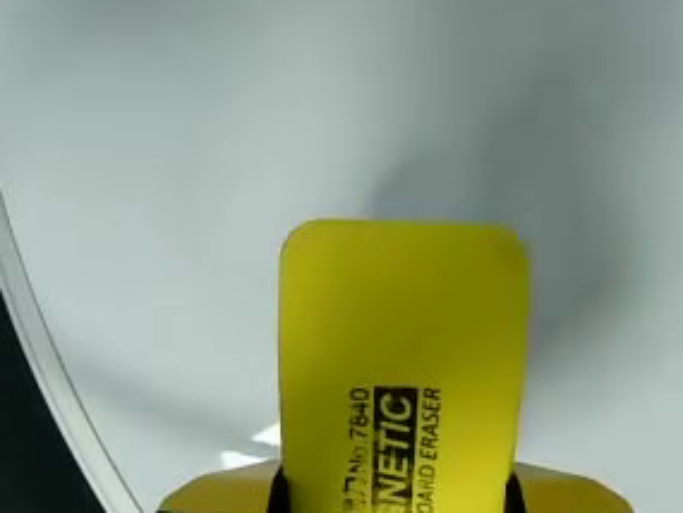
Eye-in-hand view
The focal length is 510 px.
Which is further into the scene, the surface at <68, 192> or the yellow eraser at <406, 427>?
That's the surface at <68, 192>.
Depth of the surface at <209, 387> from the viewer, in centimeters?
Roughly 17.2 cm.
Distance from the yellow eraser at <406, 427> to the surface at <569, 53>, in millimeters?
Around 147 mm.
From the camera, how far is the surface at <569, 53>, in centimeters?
Its depth is about 16.1 cm.
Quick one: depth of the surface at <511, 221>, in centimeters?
Its depth is about 16.2 cm.
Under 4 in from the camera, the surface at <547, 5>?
No.
